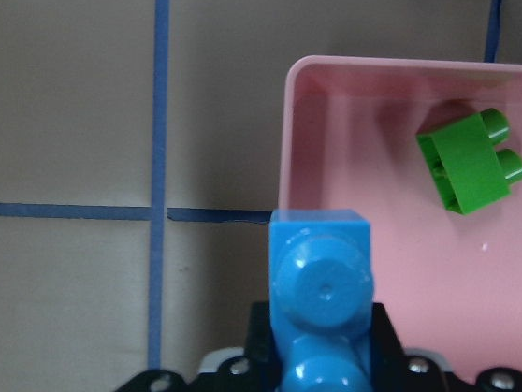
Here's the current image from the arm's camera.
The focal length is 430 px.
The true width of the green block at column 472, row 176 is 5 cm.
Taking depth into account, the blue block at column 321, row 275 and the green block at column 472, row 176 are 19 cm apart.
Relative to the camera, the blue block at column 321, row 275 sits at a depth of 13 cm.
